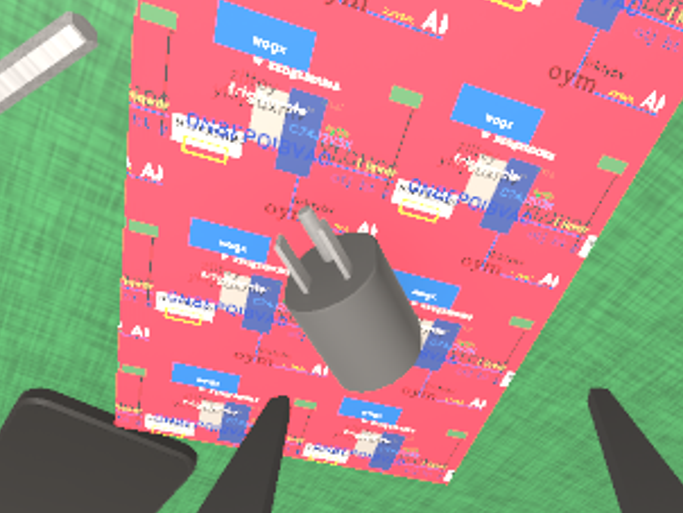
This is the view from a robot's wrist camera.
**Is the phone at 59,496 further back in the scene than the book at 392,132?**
Yes.

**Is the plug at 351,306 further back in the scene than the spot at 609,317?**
No.

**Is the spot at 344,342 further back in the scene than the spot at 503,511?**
No.

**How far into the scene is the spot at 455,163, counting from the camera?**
About 17.9 cm.

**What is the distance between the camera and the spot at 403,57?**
About 16.4 cm.

